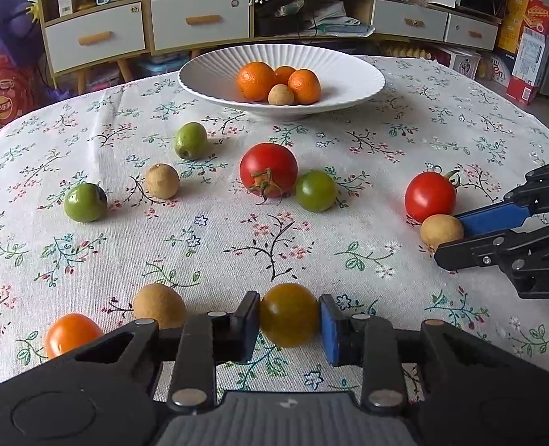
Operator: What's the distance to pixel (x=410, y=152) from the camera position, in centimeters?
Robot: 28.0
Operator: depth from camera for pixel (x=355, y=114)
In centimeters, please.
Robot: 32.9
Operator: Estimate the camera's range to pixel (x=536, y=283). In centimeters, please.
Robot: 11.1
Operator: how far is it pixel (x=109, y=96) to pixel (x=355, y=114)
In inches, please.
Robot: 11.9
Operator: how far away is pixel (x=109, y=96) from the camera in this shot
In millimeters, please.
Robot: 368
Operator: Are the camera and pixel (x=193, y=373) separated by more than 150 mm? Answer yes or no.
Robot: No
